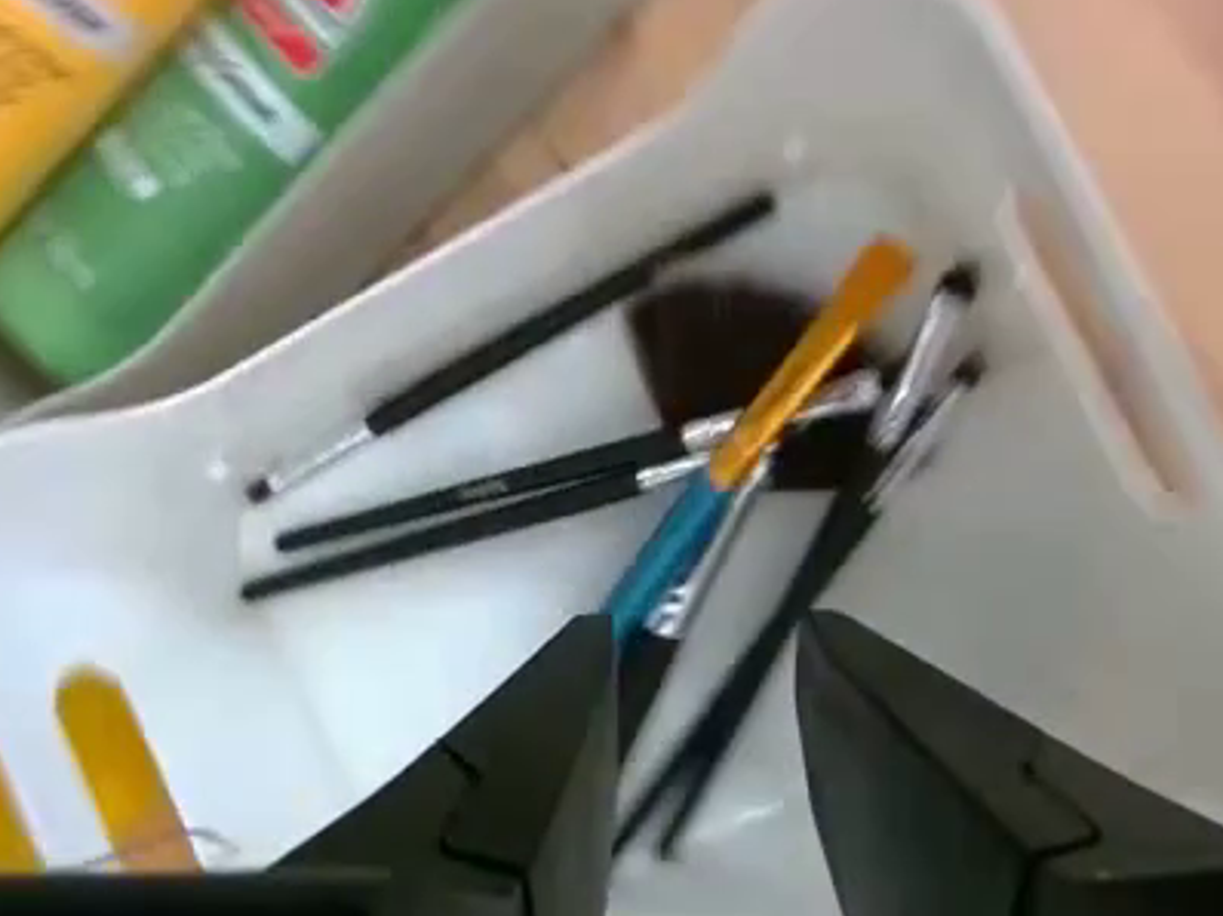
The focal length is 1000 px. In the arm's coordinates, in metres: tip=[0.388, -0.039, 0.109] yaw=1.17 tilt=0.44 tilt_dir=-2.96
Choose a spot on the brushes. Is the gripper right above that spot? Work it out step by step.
Brushes: at (539, 505)
Where the gripper would land: (809, 594)
Offset right in the picture ~ -0.060 m
Offset up in the picture ~ 0.019 m
Picture right, in the arm's axes = (cos(yaw), sin(yaw)) = (cos(1.17), sin(1.17)) = (0.390, 0.921)
Picture up, in the arm's axes = (-sin(yaw), cos(yaw)) = (-0.921, 0.390)
Move = offset right * picture right + offset up * picture up = -0.060 * (0.390, 0.921) + 0.019 * (-0.921, 0.390) = (-0.041, -0.048) m
Target = tip + move = (0.388, -0.039) + (-0.041, -0.048) = (0.347, -0.087) m
Length of the move = sqrt((-0.041)**2 + (-0.048)**2) = 0.063 m
Lined up (within 0.02 m)? 0.063 >= 0.02, so no
